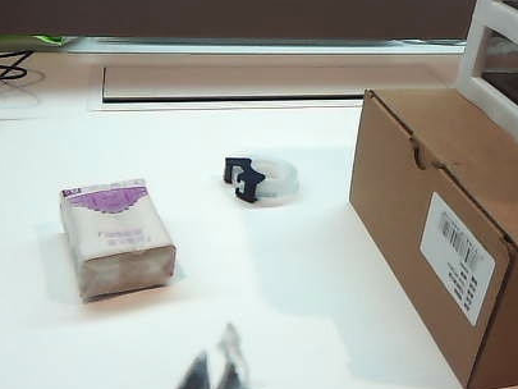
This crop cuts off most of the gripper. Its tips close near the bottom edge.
### gripper to the box at (454, 228): go left or go right? Reply in plain English.
From what I can see, right.

### Are the gripper fingertips closer than 20 centimetres to the small tape roll at (262, 178)?
no

### What's the depth to the box at (454, 228)? Reply in plain English.
Looks like 29 centimetres.

